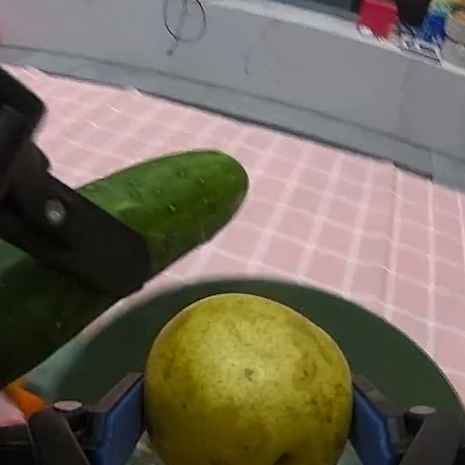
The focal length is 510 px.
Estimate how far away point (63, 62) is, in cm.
178.0
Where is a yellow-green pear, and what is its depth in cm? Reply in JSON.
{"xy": [247, 397], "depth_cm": 10.6}
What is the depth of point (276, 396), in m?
0.11
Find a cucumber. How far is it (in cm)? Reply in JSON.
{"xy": [39, 290], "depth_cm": 11.8}
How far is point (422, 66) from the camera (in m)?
1.51
